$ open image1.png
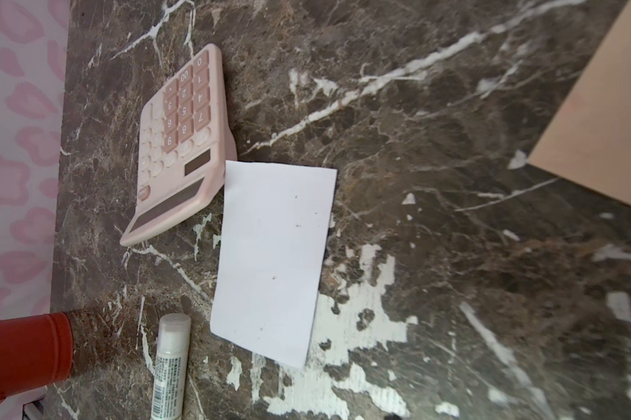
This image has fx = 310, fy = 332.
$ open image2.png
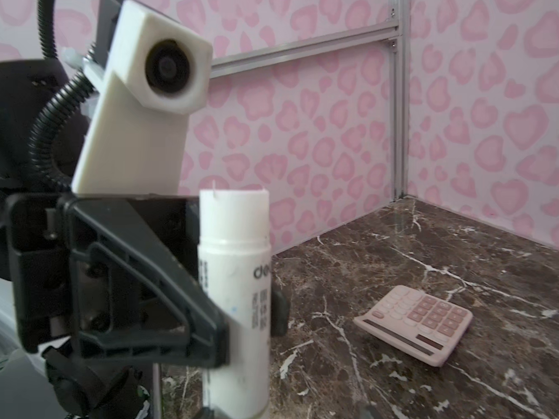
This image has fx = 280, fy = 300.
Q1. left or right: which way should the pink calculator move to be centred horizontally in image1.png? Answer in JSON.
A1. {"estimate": "right"}

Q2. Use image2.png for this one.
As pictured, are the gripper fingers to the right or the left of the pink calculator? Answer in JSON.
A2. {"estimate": "left"}

